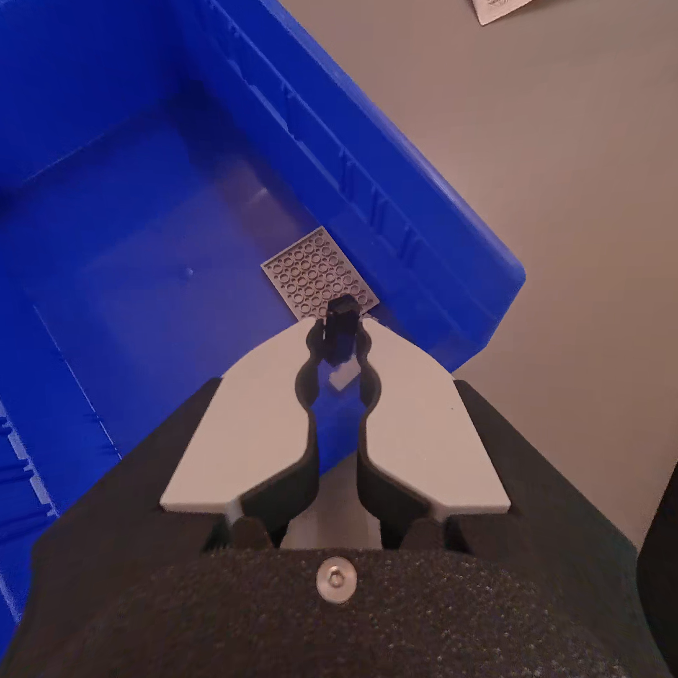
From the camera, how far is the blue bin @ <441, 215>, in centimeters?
12.5 centimeters
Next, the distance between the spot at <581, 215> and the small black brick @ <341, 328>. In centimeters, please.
20.3 centimeters
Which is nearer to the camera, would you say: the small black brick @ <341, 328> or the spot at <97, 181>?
The small black brick @ <341, 328>
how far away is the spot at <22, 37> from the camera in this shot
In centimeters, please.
19.3 centimeters
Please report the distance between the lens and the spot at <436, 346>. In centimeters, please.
17.8 centimeters
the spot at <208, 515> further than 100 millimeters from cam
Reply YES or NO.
NO
